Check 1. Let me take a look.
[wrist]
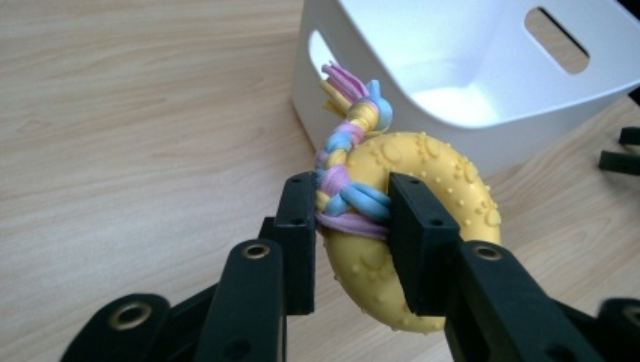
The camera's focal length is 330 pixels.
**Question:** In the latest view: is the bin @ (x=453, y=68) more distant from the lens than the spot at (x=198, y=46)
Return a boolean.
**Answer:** true

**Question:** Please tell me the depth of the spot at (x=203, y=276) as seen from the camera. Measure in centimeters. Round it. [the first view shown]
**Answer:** approximately 24 cm

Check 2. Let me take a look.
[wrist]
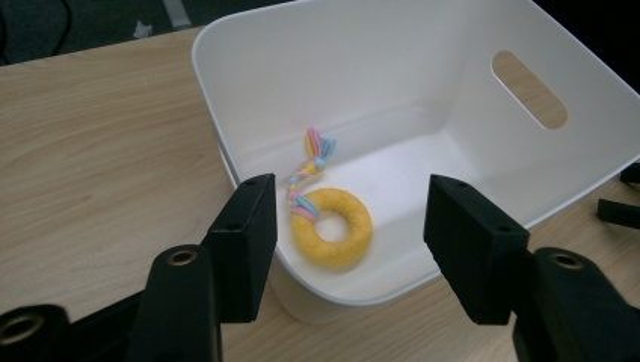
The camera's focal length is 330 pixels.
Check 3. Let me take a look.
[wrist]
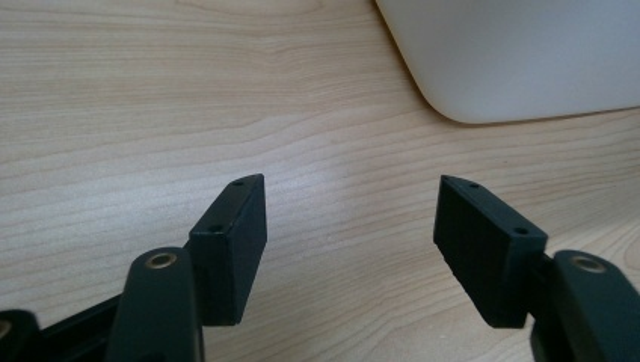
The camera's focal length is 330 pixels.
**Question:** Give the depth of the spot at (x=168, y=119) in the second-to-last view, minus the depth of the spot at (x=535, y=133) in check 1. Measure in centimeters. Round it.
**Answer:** 10 cm

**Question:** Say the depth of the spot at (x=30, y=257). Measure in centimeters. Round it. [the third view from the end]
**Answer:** approximately 22 cm

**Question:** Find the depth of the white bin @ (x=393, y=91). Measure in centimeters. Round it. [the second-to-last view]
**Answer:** approximately 35 cm

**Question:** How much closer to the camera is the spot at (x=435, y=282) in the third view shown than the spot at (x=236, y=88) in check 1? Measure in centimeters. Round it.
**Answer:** 17 cm

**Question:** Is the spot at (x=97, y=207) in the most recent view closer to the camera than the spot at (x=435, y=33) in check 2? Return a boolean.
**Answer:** true

